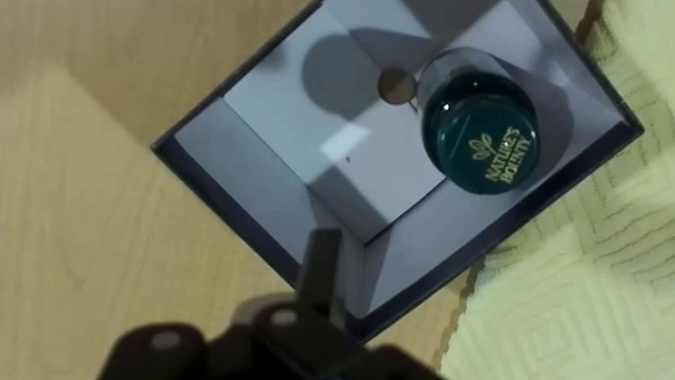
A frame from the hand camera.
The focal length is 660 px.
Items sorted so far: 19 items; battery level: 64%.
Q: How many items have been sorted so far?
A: So far, 19 items have been sorted.
Q: So which is further, the medicine bottle located at <480, 119> or pixel <279, 356>? Answer in a sentence.
A: The medicine bottle located at <480, 119> is farther.
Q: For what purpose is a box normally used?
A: Storing or carrying items.
Q: Checking: how far is the yellow towel located at <652, 179> from my camera right now? Answer in a sentence.
A: The yellow towel located at <652, 179> sits about 36.1cm away.
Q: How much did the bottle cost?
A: The photo cannot tell.
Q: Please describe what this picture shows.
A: A bottle with a green lid and a small round coin-like object are inside an open box with dark edges, which rests on a light wooden surface beside a pale yellow textured cloth, with a dark gripper in the foreground.
